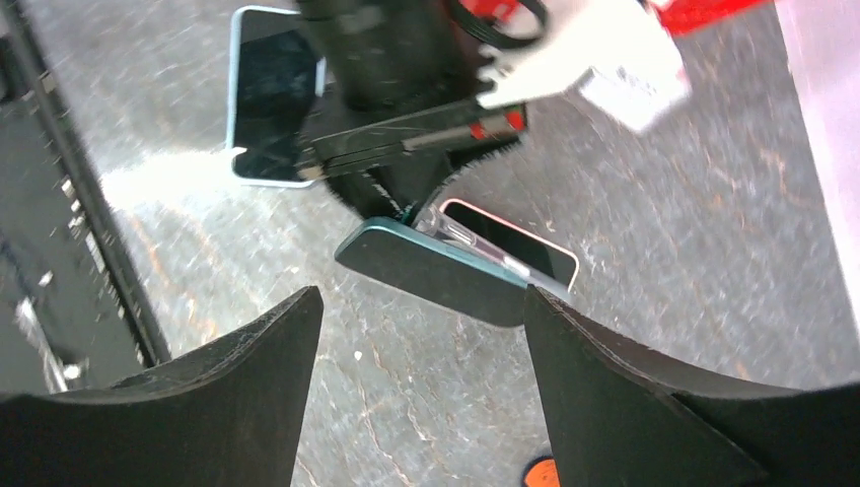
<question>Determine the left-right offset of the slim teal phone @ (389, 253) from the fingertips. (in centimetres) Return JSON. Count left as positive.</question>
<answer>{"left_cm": 1.9}</answer>
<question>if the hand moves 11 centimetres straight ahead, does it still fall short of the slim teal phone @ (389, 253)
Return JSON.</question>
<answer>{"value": false}</answer>
